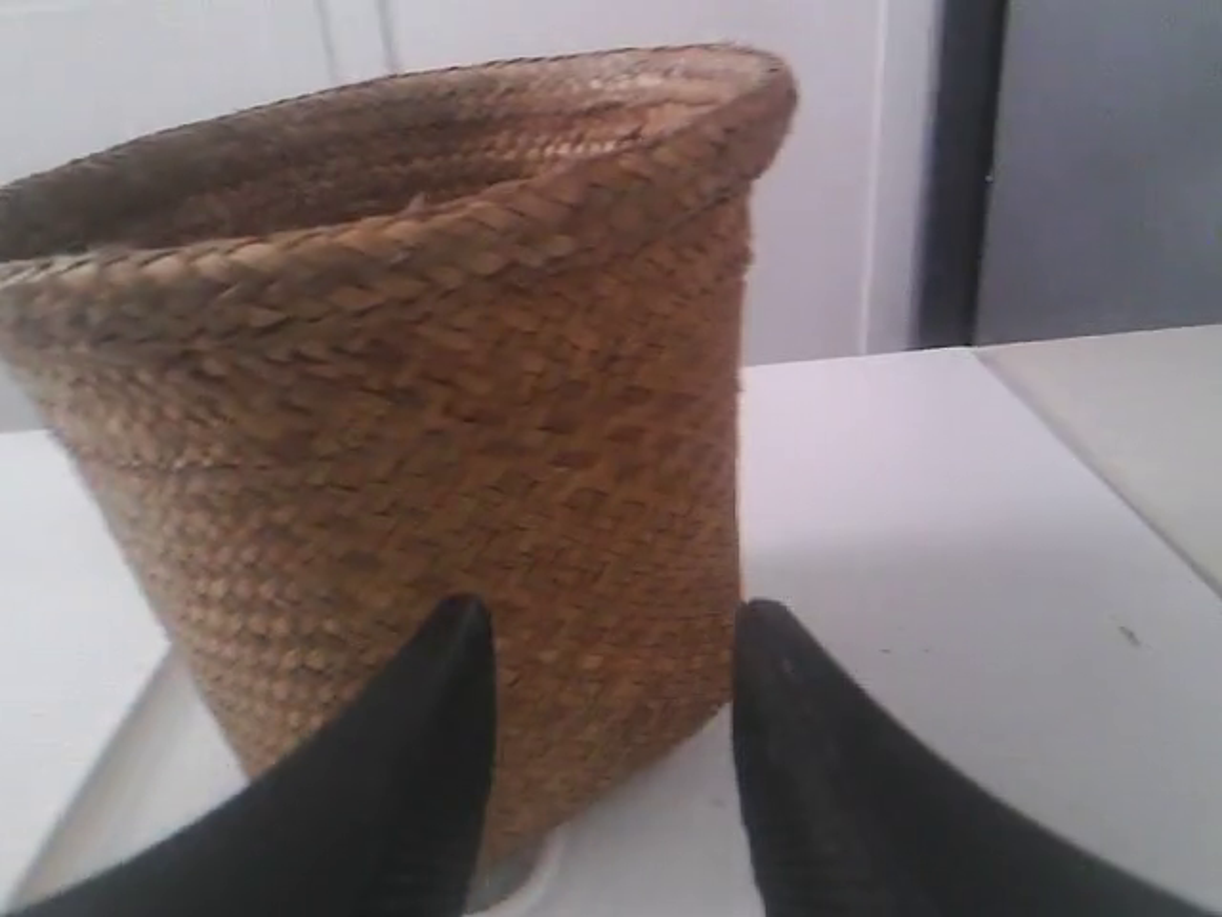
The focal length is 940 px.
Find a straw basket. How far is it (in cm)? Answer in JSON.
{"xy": [411, 383], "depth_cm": 21.1}
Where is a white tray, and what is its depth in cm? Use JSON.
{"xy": [113, 782], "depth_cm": 39.7}
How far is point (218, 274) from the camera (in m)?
0.180
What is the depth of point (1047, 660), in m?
0.394
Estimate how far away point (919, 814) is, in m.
0.072
